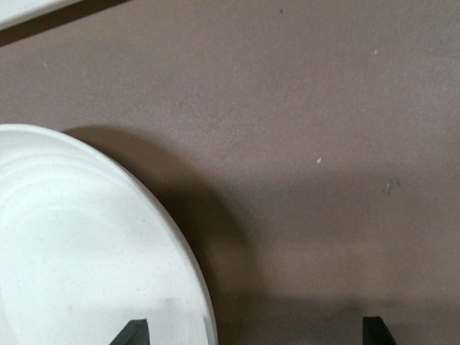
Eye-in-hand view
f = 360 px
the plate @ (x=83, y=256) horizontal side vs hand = Left.
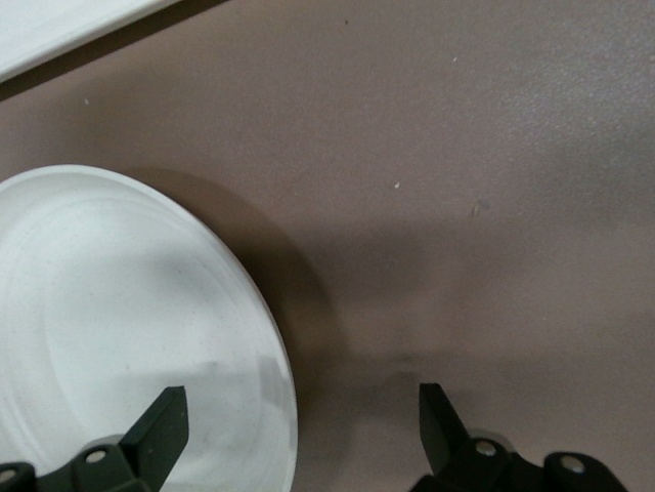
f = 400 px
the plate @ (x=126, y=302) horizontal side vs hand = Left.
